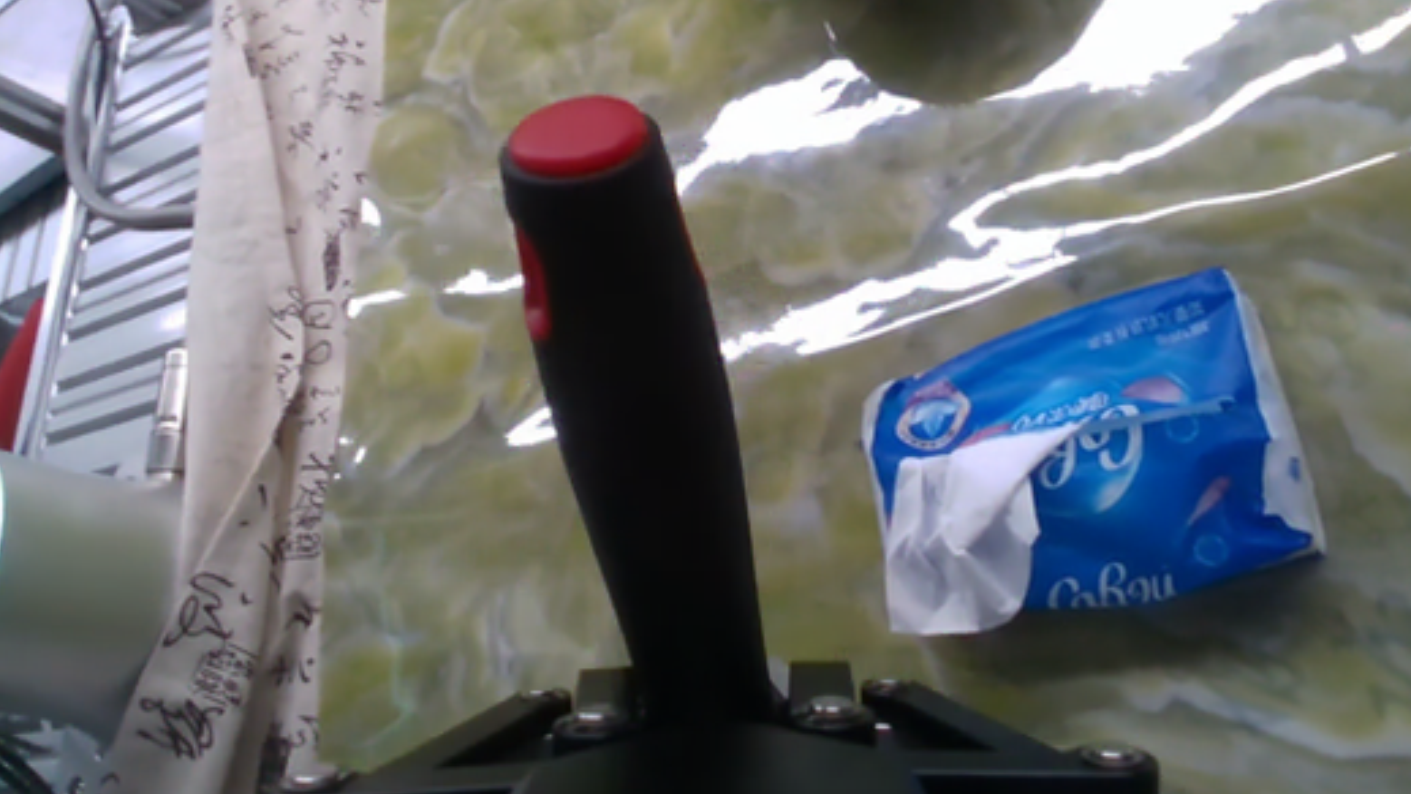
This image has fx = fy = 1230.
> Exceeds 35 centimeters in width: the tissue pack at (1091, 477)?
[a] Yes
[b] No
[b] No
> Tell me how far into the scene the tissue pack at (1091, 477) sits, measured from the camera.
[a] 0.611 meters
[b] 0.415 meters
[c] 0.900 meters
[b] 0.415 meters
